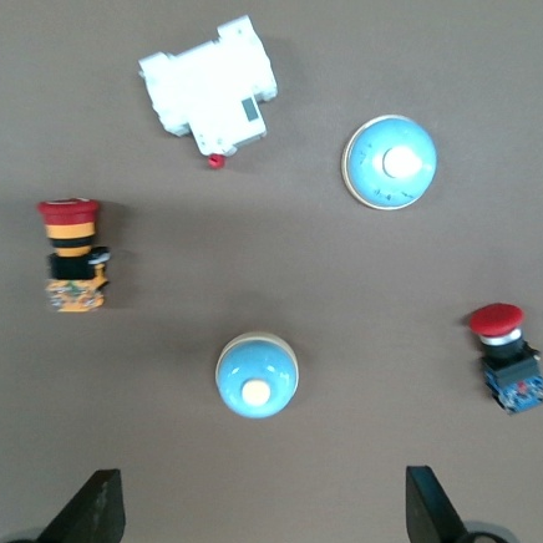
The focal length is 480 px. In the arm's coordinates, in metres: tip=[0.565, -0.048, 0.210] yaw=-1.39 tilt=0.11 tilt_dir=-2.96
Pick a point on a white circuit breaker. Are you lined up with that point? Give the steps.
White circuit breaker: at (208, 87)
Where the gripper would land: (278, 316)
Error right in the image ≈ -0.039 m
Error up in the image ≈ 0.159 m
Image right, in the arm's axes = (cos(yaw), sin(yaw)) = (cos(-1.39), sin(-1.39)) = (0.180, -0.984)
Image up, in the arm's axes = (-sin(yaw), cos(yaw)) = (0.984, 0.180)
Move = error right * image right + error up * image up = -0.039 * (0.180, -0.984) + 0.159 * (0.984, 0.180) = (0.149, 0.067) m
New position = tip + move = (0.565, -0.048) + (0.149, 0.067) = (0.714, 0.019) m
Length of the move = sqrt(0.149^2 + 0.067^2) = 0.163 m
Lined up (within 0.02 m)? 0.163 >= 0.02, so no
